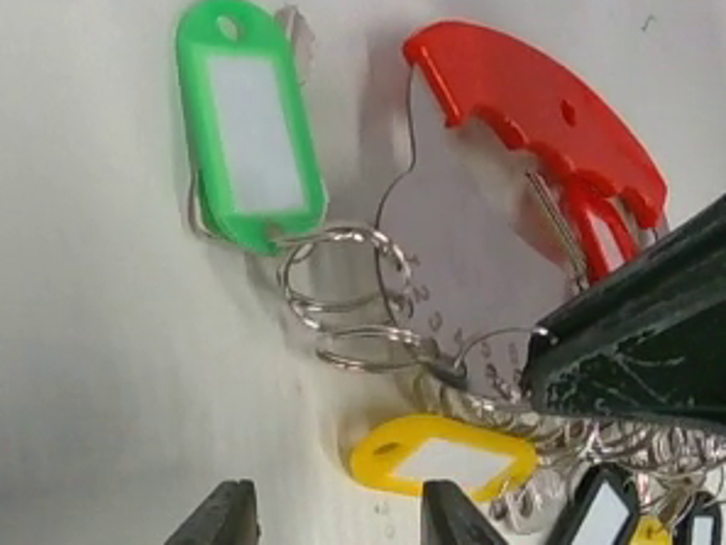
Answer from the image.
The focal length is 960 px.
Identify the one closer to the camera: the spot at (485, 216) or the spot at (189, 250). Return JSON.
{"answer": "spot at (189, 250)"}
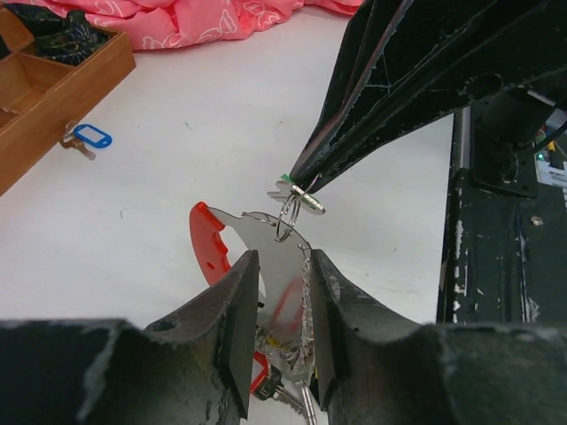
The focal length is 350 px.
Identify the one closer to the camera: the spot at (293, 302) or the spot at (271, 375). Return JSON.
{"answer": "spot at (293, 302)"}
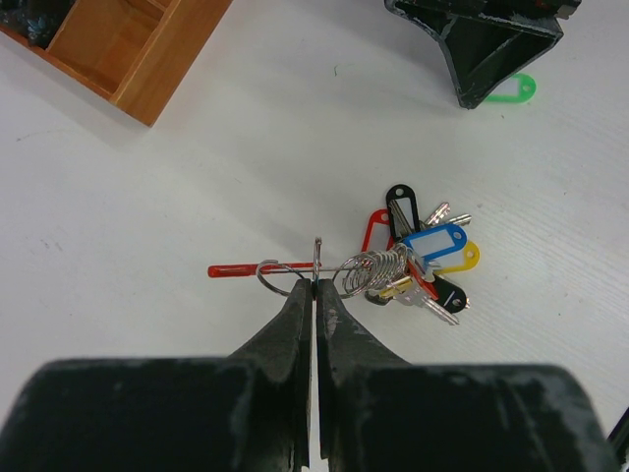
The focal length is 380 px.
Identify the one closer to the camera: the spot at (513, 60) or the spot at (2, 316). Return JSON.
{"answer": "spot at (513, 60)"}
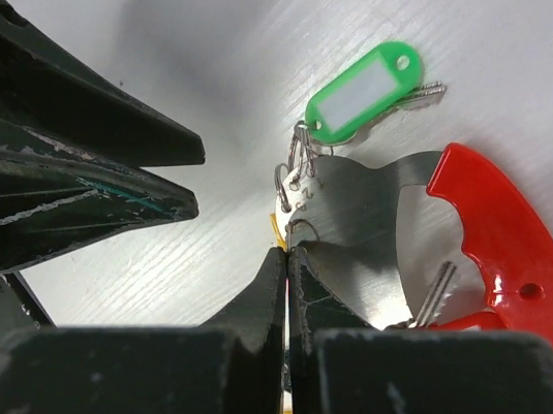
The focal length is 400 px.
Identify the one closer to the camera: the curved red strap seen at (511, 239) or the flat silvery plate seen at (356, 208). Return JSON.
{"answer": "curved red strap"}
